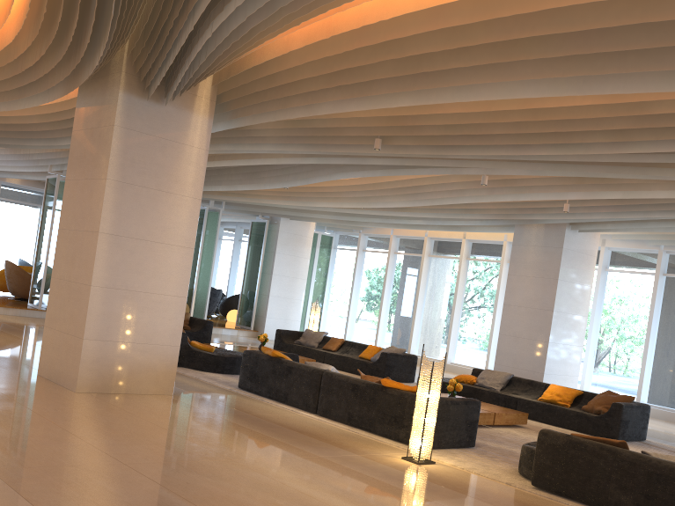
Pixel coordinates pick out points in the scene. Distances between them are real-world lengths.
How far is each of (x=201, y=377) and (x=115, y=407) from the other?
341 cm

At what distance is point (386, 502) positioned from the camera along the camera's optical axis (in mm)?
6007

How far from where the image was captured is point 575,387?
15.7m

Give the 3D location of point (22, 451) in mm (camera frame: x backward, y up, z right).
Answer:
(-6130, -1546, -2453)

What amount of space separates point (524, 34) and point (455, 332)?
14758 mm

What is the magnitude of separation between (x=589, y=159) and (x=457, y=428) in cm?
343

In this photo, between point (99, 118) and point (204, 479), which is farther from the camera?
point (99, 118)

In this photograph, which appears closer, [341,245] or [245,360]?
[245,360]

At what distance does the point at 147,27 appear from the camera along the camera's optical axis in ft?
27.1

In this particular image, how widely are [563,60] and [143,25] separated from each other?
421 centimetres

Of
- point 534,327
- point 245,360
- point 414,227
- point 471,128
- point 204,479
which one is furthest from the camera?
point 414,227

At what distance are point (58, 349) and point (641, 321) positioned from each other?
1203 centimetres

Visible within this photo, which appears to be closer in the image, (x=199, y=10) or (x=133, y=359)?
(x=199, y=10)

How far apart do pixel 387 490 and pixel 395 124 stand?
195 inches

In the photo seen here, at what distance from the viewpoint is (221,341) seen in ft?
63.3

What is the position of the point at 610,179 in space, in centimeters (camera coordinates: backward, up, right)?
(-1083, 102, 382)

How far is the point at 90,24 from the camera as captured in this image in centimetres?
774

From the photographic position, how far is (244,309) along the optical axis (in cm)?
2300

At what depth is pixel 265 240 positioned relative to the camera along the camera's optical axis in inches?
889

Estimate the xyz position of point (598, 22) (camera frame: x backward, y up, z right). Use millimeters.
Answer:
(-5685, 1666, 1893)

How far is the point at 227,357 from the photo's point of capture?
12723 mm

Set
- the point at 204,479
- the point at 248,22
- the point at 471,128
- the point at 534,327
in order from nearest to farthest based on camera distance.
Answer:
the point at 204,479 < the point at 248,22 < the point at 471,128 < the point at 534,327

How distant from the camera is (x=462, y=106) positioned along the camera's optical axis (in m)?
8.98
